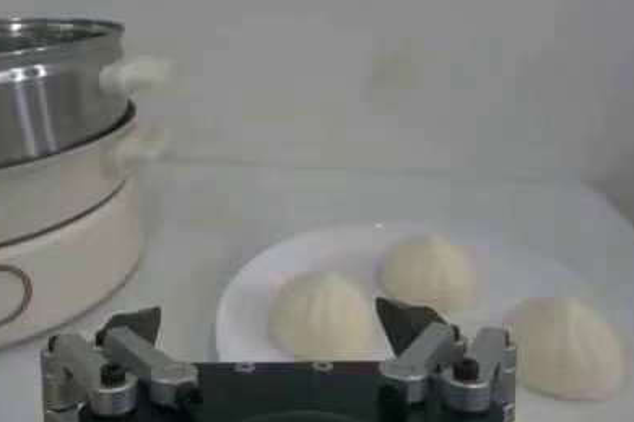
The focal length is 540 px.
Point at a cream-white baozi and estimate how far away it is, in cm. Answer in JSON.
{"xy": [564, 335], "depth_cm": 35.2}
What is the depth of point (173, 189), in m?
0.699
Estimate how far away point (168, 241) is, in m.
0.578
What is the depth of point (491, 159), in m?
0.705
